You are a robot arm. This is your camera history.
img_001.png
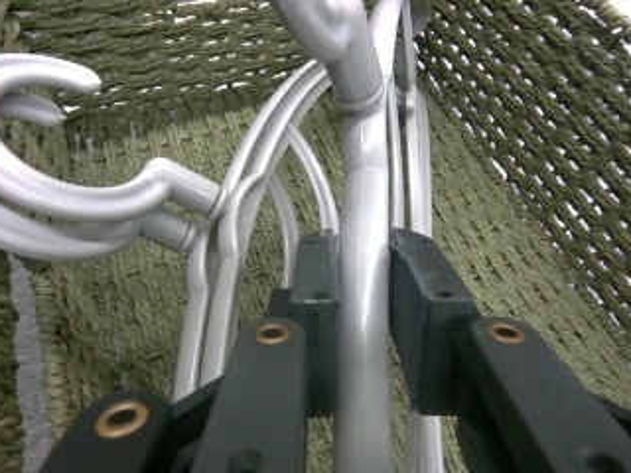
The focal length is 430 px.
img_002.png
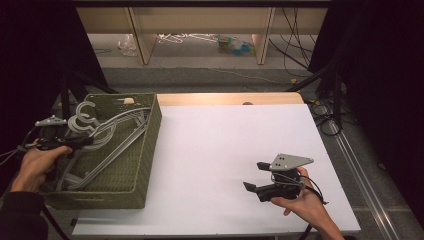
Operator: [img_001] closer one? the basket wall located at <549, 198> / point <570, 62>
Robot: point <570, 62>
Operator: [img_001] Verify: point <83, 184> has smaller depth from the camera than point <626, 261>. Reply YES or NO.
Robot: NO
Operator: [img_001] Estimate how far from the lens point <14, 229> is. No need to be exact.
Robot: 10 centimetres
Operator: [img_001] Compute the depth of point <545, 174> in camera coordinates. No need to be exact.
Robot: 24 centimetres
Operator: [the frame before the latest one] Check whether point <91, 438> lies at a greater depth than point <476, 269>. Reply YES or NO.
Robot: NO
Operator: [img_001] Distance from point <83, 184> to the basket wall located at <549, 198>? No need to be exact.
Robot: 27 centimetres
